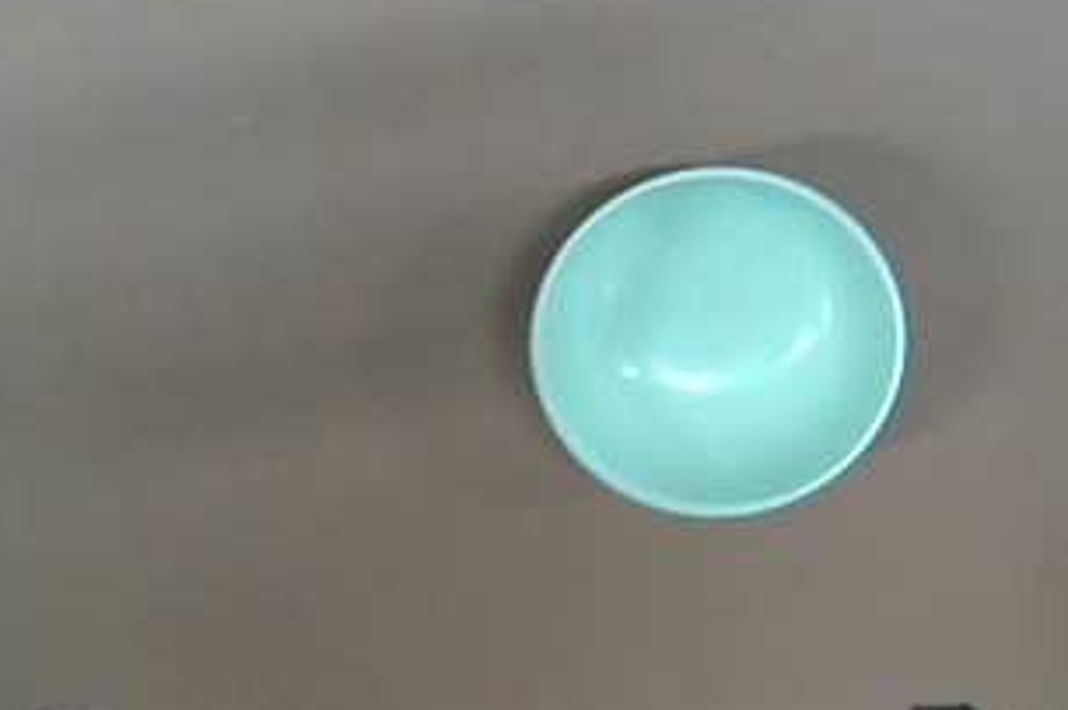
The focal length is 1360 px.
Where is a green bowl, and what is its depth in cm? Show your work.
Pixel: (716, 316)
Opposite edges: (590, 470), (845, 215)
Apparent size = sqrt((845 - 590)^2 + (470 - 215)^2) = 361 px
Actual size ≈ 13.8 cm
Distance from the camera = focal length * actual size / apparent size = 1360 * 13.8 / 361 = 52.0 cm
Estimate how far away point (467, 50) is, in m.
0.518
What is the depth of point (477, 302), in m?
0.549
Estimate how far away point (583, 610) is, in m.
0.588
